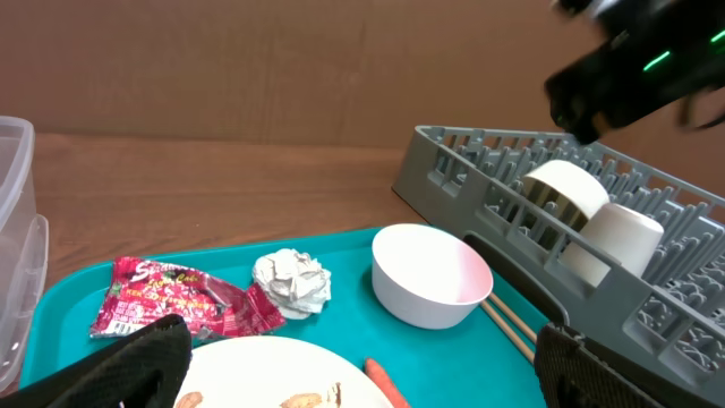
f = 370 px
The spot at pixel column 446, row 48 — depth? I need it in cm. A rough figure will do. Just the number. 68
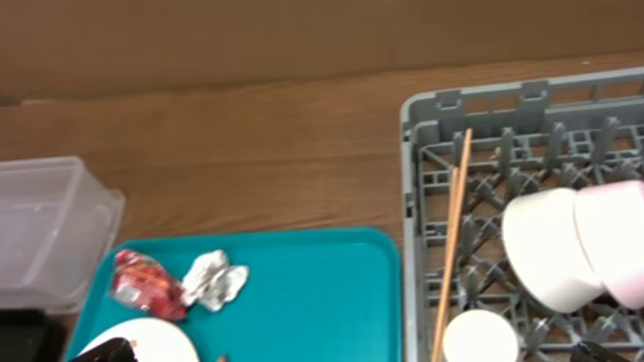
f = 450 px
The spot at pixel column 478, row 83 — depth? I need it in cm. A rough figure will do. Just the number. 64
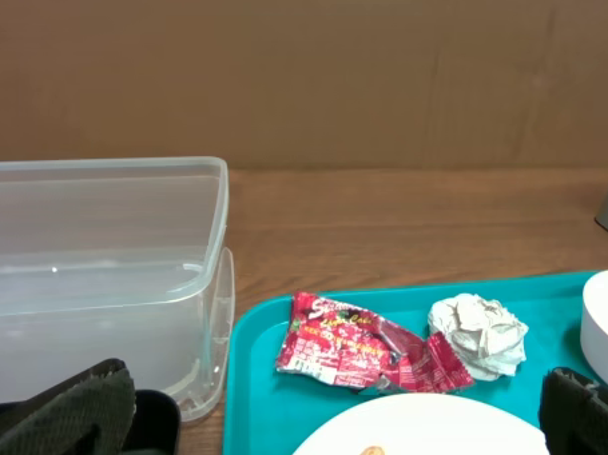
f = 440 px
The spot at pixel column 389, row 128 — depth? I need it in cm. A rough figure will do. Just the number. 60
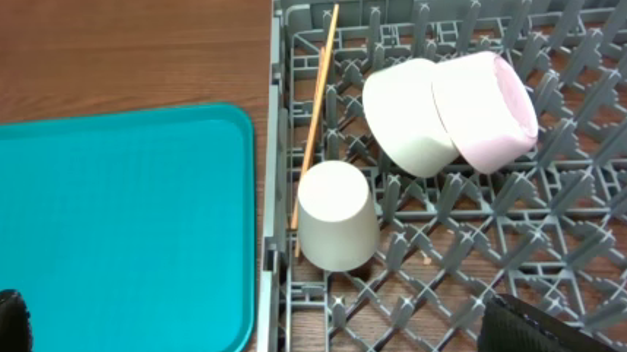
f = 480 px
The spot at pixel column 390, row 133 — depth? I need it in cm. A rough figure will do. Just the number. 44
